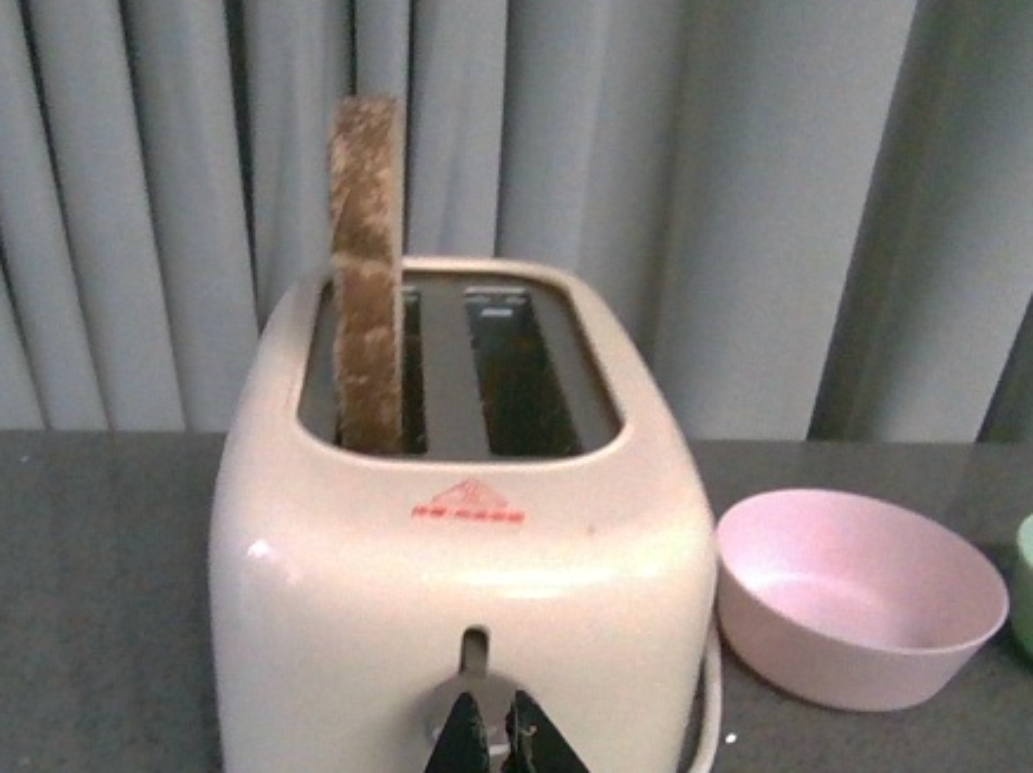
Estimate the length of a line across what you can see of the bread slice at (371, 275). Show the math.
Physical span: about 1.8 cm
Edge pixels: (334, 275), (400, 275)
Span in pixels = 400 - 334 = 66 px
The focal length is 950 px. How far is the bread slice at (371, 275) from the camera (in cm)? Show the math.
Depth = focal length * physical span / span in pixels = 950 * 1.8 / 66 = 25.9 cm
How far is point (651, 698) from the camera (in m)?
0.220
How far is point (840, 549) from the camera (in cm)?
45.5
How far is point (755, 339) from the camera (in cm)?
56.1
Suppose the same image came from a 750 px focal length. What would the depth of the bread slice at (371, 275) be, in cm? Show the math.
Depth = focal length * physical span / span in pixels = 750 * 1.8 / 66 = 20.5 cm
